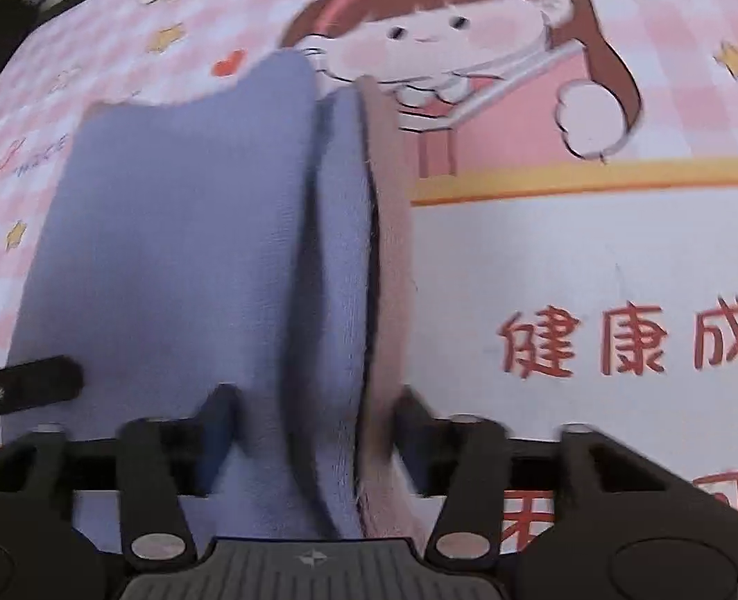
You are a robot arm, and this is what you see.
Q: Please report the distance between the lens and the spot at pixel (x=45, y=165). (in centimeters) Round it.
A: The depth is 35 cm.
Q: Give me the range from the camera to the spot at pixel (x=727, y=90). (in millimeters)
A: Estimated at 191 mm.
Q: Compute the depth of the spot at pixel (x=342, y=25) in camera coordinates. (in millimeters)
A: About 291 mm from the camera.
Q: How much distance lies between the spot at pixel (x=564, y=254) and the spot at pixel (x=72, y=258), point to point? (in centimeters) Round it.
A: Around 20 cm.
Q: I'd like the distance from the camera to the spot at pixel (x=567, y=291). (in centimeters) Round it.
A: It's 19 cm away.
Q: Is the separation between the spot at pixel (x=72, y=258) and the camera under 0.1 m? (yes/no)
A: No
